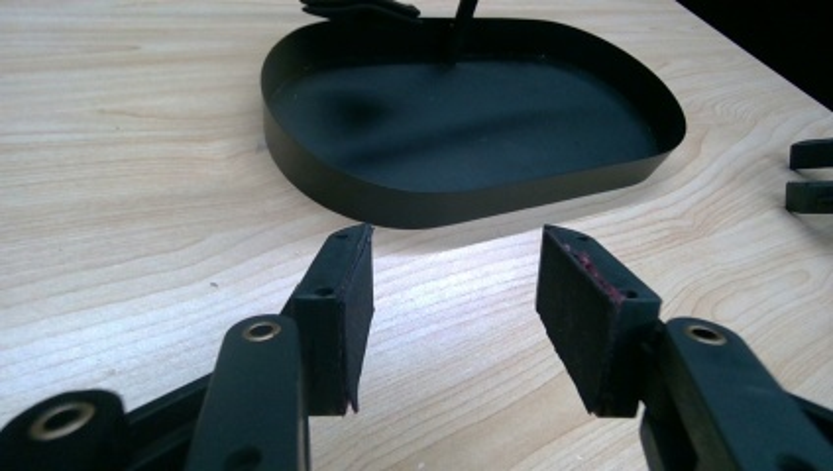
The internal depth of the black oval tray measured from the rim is 3 cm.
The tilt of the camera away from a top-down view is 39°.
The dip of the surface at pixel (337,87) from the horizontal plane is 1°.
